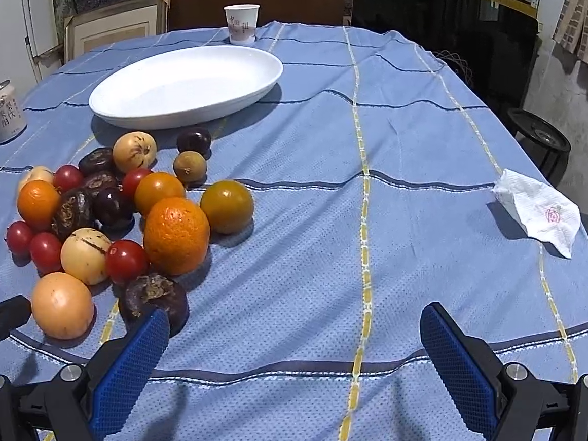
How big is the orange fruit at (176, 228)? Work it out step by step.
Physical span ≈ 4.7 cm
Edge pixels: (171, 275), (181, 197)
Span in the image = √((181 - 171)² + (275 - 197)²) = 79 px
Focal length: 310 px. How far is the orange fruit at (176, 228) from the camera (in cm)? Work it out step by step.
Distance from the camera = focal length · physical span / span in the image = 310 · 4.7 / 79 = 18.4 cm
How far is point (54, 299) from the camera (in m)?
0.14
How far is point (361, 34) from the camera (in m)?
0.66
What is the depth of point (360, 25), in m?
1.18
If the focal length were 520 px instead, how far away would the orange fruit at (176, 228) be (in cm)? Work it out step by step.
Distance from the camera = focal length · physical span / span in the image = 520 · 4.7 / 79 = 30.9 cm
